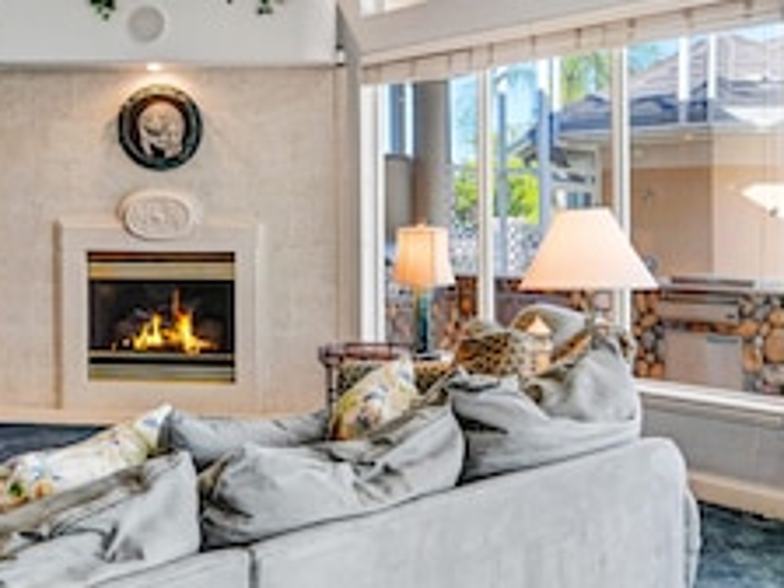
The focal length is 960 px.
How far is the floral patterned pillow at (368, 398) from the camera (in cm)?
228.4
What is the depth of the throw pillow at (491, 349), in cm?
358.2
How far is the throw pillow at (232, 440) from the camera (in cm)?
197.4
